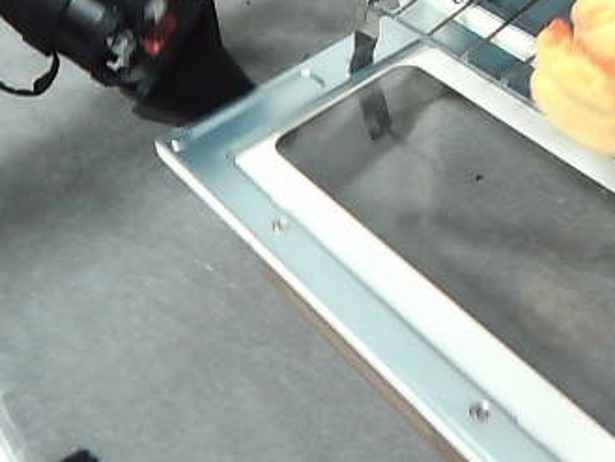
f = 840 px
1. So how far away from us is the door at 363,333 in this picture?
around 312 millimetres
2. Compare the depth of the spot at 574,363 and the spot at 546,103. Which is farther?
the spot at 574,363
3. Is the camera closer to the spot at 586,36 than to the spot at 505,116? Reply YES or NO.
YES
4. The spot at 311,259 is it farther from camera than the spot at 572,201? Reply YES or NO.
NO
5. Let me know the depth of the spot at 475,270.
around 389 millimetres
